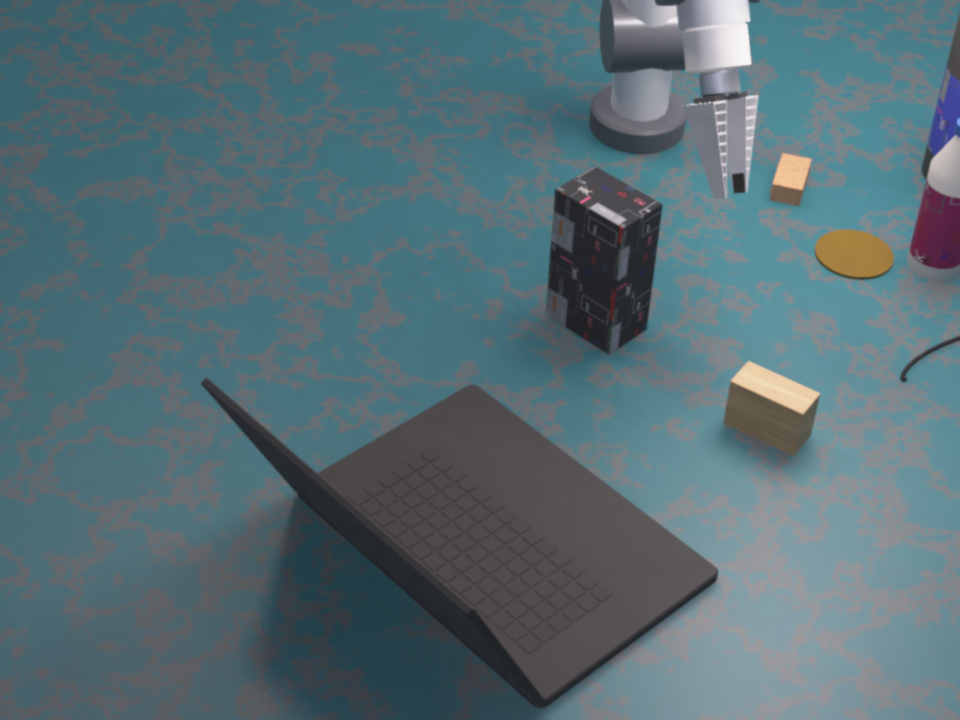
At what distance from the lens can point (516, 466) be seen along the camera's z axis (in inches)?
69.23

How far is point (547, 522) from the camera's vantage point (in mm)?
1701

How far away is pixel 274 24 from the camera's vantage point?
2.43m

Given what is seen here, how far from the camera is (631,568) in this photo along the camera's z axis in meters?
1.66

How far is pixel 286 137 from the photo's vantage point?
2.21 m

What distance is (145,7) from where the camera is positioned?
8.036 ft

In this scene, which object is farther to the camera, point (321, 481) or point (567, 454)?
point (567, 454)

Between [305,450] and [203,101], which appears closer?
[305,450]

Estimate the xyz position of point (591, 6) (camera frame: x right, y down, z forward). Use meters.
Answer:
(0.162, -0.514, 2.494)

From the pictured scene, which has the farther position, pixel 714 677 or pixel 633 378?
pixel 633 378

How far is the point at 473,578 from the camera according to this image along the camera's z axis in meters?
1.64

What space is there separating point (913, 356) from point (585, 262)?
391 millimetres

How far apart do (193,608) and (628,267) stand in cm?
59.0

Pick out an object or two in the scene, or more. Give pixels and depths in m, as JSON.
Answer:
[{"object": "coaster", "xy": [854, 254], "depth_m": 2.061}, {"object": "box", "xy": [602, 259], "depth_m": 1.843}]

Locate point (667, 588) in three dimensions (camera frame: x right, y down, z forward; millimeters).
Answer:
(179, 218, 1641)

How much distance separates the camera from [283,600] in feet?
5.34

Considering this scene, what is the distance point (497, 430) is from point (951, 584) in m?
0.48

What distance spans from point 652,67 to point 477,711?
3.092 ft
